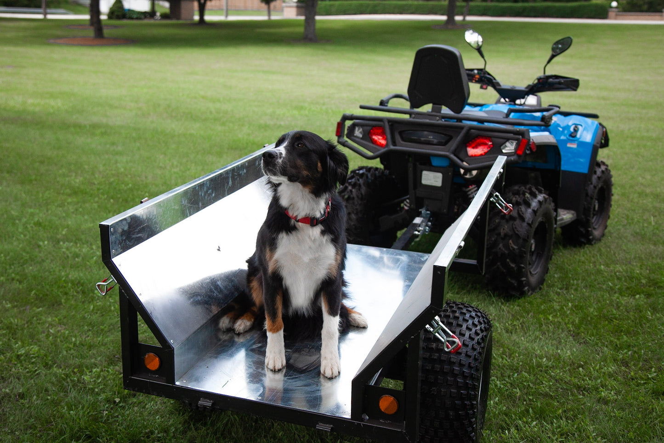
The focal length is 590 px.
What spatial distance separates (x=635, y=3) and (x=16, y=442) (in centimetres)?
5375

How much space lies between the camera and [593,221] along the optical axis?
552 centimetres

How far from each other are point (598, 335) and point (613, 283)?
3.08 ft

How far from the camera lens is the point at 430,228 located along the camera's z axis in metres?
4.67

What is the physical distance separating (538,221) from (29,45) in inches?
1015

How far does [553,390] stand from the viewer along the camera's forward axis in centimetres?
328

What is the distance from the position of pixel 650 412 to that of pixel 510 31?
37.5 m

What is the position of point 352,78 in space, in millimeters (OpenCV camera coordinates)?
(648, -4563, 18766)

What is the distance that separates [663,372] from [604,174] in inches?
89.3

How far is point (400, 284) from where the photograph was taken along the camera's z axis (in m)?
3.63

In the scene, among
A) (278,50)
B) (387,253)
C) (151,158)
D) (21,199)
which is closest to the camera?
(387,253)

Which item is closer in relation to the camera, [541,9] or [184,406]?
[184,406]

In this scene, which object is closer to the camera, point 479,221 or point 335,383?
point 335,383

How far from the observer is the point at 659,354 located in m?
3.60

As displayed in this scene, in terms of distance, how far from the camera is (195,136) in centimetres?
957

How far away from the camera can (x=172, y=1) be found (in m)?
50.3

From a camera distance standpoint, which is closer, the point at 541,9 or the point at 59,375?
the point at 59,375

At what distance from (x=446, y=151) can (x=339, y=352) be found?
5.83ft

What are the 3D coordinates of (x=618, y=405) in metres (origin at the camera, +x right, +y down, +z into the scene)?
(1.53, 0.98, 3.12)

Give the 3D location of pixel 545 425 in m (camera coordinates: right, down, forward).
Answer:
(1.08, 1.03, 2.96)

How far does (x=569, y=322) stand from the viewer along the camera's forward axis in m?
4.00

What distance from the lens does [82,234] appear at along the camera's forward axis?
5.41 meters

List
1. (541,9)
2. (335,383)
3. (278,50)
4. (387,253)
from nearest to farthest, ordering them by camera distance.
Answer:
(335,383) < (387,253) < (278,50) < (541,9)
